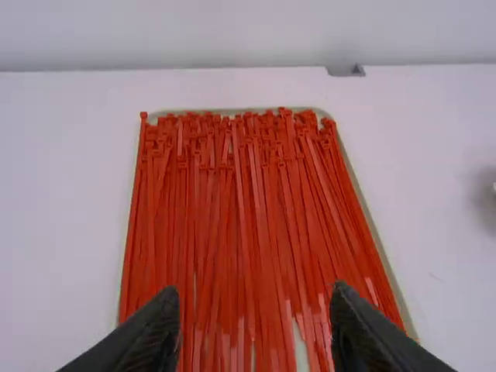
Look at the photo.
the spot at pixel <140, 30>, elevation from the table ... 0.05 m
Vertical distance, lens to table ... 0.29 m
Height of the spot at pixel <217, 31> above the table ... 0.05 m
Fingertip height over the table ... 0.19 m
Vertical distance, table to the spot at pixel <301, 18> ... 0.07 m
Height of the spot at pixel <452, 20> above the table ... 0.07 m
